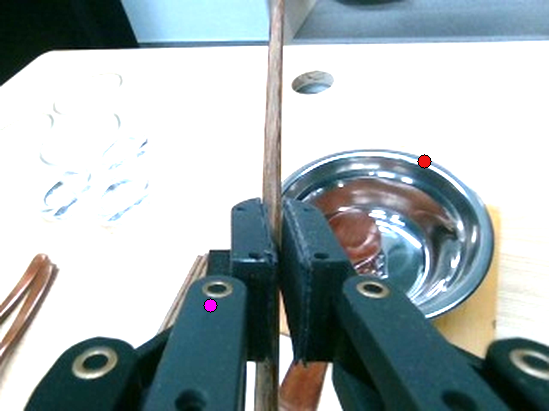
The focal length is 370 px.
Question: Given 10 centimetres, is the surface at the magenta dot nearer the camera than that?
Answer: Yes

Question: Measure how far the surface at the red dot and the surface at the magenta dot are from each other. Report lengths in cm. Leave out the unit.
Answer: 23.5

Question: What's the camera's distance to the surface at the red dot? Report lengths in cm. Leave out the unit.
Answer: 26.4

